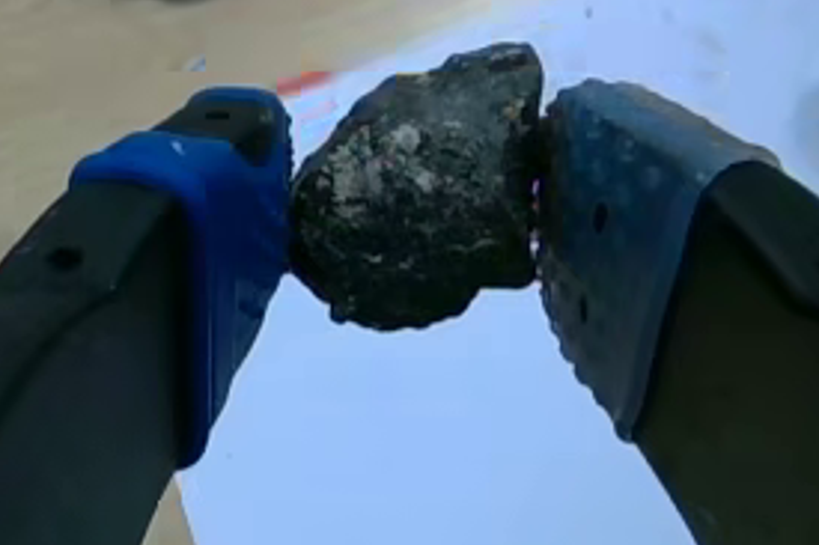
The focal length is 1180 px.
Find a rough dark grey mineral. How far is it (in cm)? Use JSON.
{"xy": [409, 215], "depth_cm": 12.9}
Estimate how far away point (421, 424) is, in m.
0.303
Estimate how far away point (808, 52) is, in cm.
34.0
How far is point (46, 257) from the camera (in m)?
0.101
